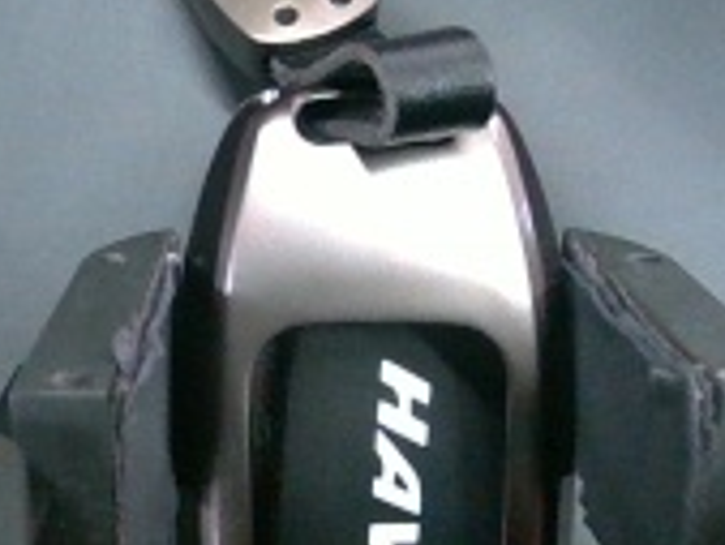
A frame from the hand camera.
1. Find the depth of point 392,109. (in cm)
7.8 cm
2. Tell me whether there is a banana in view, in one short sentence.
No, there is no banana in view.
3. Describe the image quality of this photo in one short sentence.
The photo is blurry and low in resolution, with a bright glare on the shiny metal.
4. Is point 117,70 nearer to the camera than the spot at 375,448, or the other way round?
the spot at 375,448
5. At what distance from the camera does point 568,439 appear, in cm?
8.8 cm
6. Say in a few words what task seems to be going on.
Gripping a silver and black object
